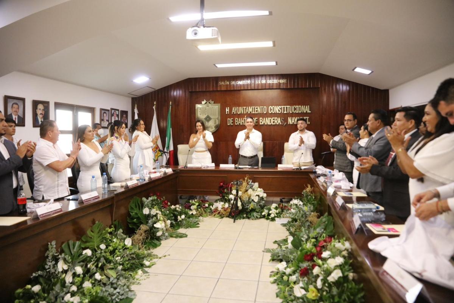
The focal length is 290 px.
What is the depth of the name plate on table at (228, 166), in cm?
553.9
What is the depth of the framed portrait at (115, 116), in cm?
714.5
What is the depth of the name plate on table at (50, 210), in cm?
227.0
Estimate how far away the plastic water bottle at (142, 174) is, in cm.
409.8
